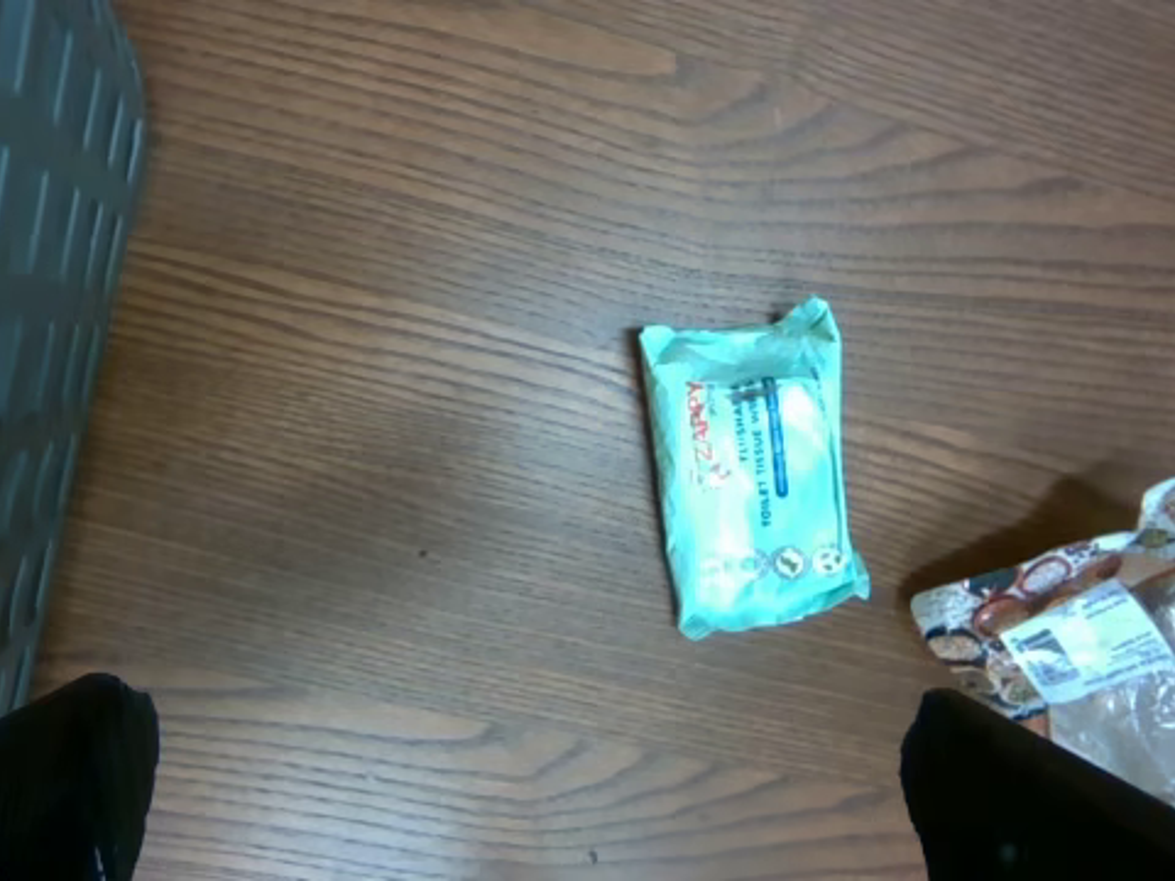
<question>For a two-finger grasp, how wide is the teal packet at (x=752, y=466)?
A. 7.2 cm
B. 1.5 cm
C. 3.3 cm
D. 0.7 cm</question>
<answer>A</answer>
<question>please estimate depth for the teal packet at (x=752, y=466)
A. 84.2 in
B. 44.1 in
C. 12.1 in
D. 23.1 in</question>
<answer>C</answer>
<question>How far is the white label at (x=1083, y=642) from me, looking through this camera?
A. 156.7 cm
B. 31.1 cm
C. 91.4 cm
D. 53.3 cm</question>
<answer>B</answer>
